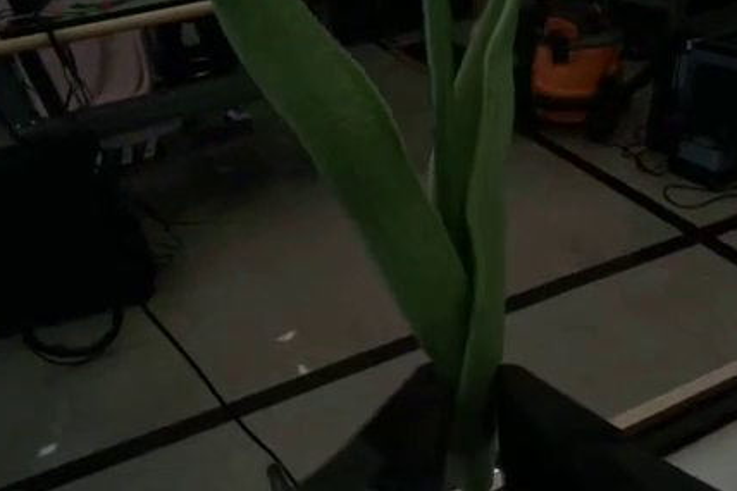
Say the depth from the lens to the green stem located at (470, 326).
10 cm

